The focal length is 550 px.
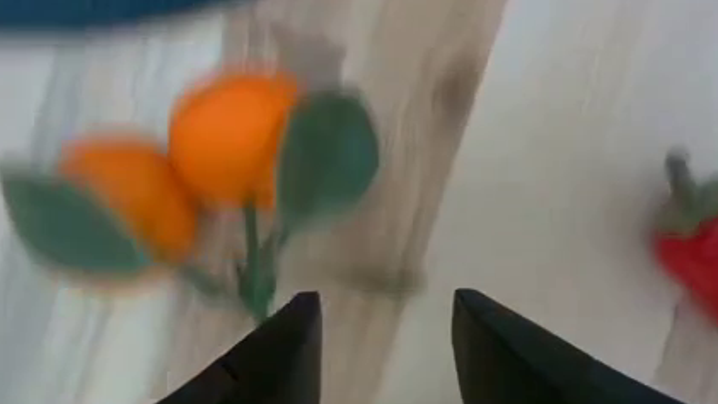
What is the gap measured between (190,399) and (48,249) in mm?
85

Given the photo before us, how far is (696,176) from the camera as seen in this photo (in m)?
0.186

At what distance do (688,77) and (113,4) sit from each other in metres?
0.185

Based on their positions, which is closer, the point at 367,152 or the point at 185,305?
the point at 367,152

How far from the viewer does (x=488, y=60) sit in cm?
18.0

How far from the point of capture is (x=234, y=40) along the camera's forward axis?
175mm

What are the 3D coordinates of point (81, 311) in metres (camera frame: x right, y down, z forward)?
(-0.091, 0.036, 0.176)

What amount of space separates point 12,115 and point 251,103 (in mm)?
89

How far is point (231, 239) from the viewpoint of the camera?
17.7 cm

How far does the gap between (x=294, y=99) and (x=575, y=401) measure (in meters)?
0.102

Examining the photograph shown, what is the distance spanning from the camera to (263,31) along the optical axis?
0.575 feet

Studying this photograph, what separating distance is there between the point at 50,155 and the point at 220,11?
0.235 ft

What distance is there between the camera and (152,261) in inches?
5.14

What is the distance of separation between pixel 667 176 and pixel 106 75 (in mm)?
185

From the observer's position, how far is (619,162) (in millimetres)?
184

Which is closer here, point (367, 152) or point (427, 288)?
point (367, 152)

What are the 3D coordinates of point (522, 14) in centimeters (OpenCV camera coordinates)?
(5.2, -6.0, 18.0)

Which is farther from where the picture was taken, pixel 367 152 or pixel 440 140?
pixel 440 140

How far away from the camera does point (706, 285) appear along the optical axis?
167 mm

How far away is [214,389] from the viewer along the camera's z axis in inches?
2.57

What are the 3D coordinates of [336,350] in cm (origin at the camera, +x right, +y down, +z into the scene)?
(-0.8, 4.9, 18.1)
